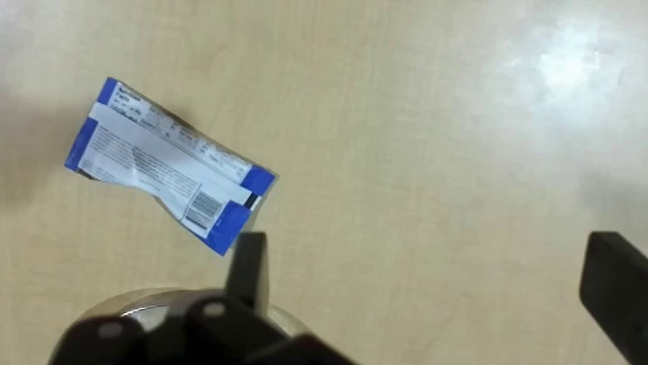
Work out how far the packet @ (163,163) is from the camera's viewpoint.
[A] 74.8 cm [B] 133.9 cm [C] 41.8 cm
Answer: [C] 41.8 cm
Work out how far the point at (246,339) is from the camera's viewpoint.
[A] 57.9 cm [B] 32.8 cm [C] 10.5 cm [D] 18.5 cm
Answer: [C] 10.5 cm
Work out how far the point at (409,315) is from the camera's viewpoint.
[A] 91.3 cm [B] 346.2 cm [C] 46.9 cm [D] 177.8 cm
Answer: [C] 46.9 cm
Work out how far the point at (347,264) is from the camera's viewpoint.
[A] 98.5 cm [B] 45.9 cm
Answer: [B] 45.9 cm
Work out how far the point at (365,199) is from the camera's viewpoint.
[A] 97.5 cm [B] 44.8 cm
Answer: [B] 44.8 cm
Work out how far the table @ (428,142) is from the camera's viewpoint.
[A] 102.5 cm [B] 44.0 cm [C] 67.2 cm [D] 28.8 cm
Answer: [B] 44.0 cm
